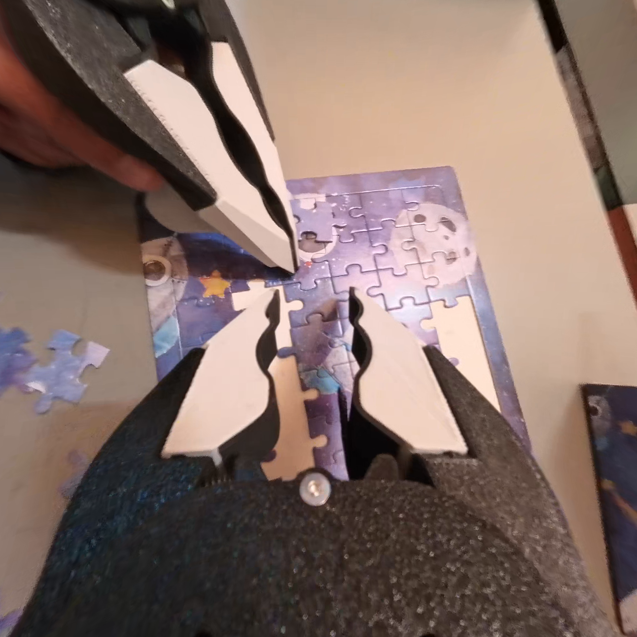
Along the camera's viewing axis, the point at <606, 272> is 20.3 centimeters out.
Between the point at <7, 184> and the point at <178, 20>, the more distant from the lens is the point at <7, 184>.
Of the point at <592, 557> and the point at <505, 143>, the one with the larger depth is the point at <505, 143>.
